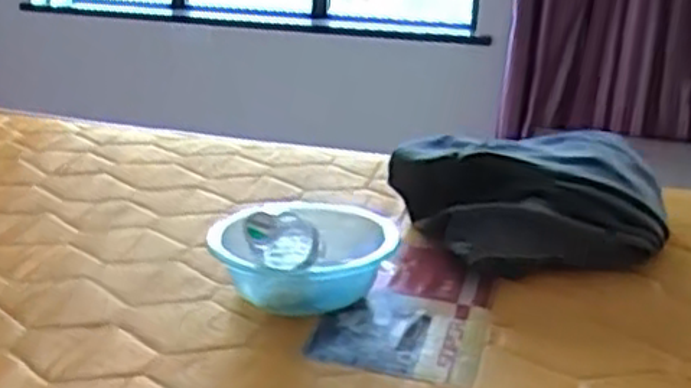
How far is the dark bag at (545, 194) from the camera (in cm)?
107.2
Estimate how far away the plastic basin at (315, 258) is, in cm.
100.9
